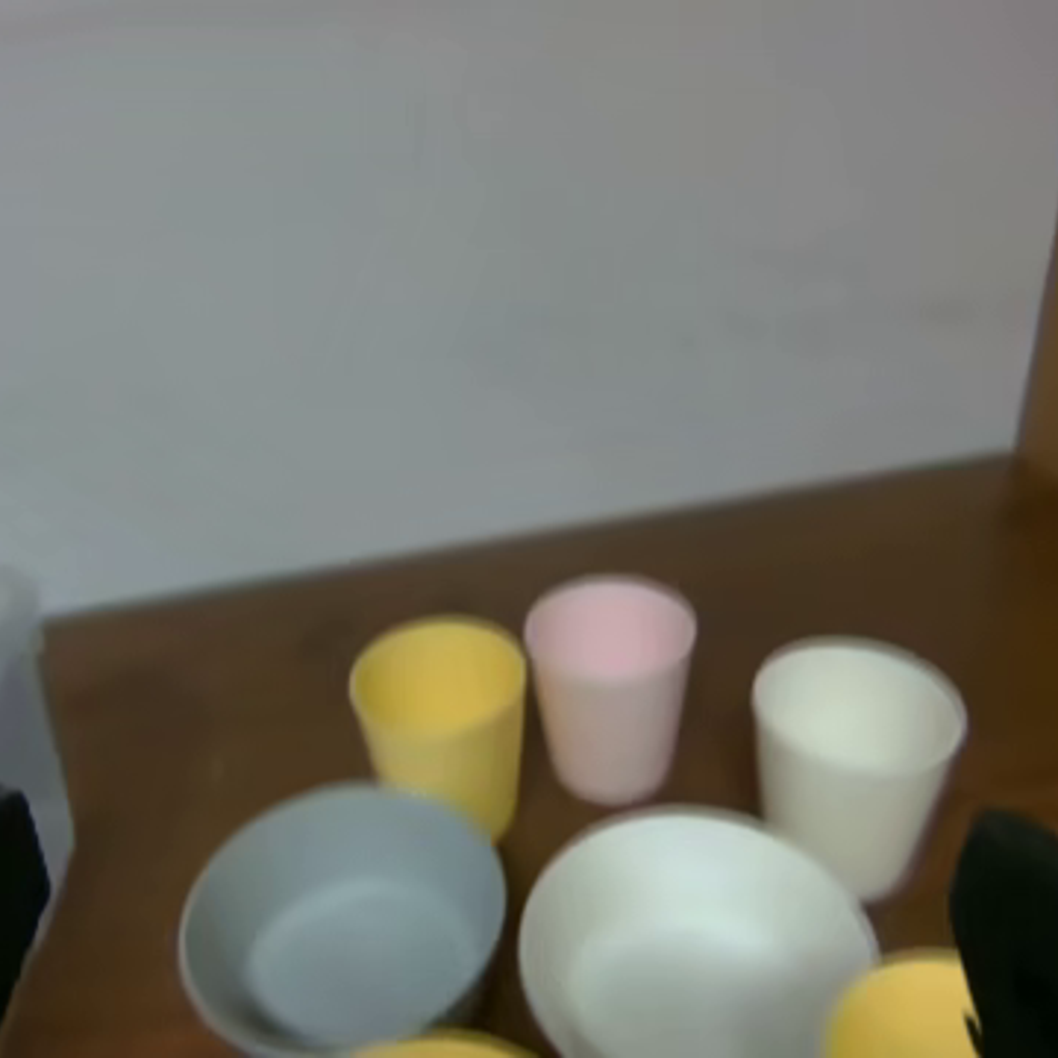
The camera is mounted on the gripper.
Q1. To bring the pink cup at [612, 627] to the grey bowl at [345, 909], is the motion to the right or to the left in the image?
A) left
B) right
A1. A

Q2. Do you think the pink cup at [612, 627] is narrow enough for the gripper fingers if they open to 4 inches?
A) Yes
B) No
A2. A

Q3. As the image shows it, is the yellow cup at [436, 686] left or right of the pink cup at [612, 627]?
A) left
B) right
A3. A

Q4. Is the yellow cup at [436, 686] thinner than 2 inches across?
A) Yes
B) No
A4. B

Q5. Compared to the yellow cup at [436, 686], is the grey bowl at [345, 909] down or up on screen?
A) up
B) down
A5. B

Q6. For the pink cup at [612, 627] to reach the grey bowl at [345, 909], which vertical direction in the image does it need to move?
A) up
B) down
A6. B

